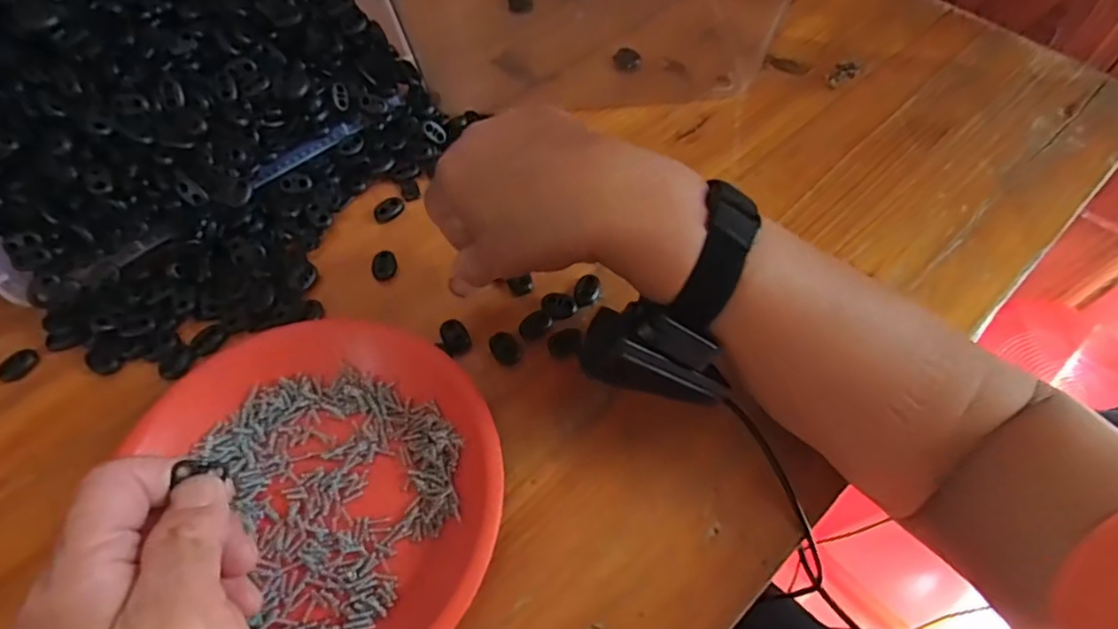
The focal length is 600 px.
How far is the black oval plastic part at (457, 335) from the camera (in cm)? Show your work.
Opposite edges: (455, 319), (455, 356)
Physical size: about 2.3 cm
Size in the image = 356 - 319 = 37 px
Depth = focal length * physical size / size in the image = 600 * 2.3 / 37 = 37.3 cm
